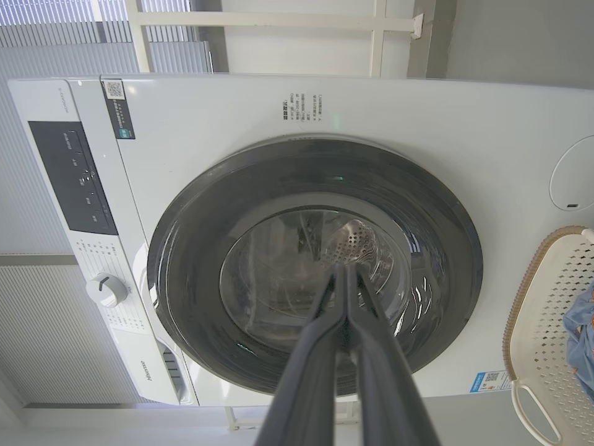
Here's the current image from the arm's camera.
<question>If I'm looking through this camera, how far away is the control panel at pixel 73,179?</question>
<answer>Maybe 37.7 cm.</answer>
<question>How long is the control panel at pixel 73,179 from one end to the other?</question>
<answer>Approximately 14.6 cm.</answer>
